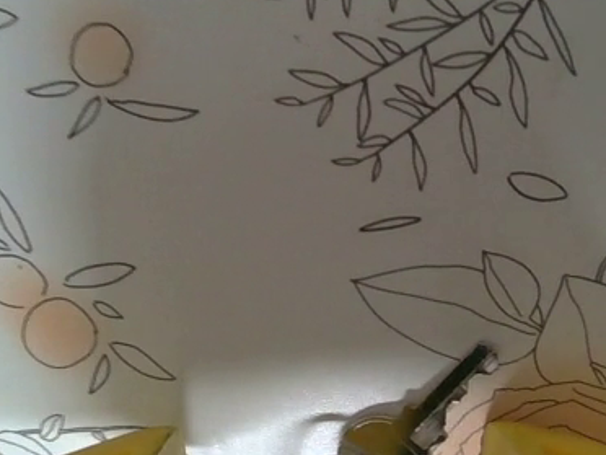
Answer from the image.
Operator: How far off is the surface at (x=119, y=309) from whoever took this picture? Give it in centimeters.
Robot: 9.4
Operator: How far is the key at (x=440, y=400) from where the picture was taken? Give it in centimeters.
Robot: 9.1
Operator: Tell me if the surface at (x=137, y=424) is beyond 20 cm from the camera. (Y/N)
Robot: N
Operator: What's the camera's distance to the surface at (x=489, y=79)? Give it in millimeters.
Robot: 75
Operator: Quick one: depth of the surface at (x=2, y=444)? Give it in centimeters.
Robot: 10.6
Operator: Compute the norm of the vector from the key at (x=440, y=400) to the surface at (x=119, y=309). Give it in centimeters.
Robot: 4.8
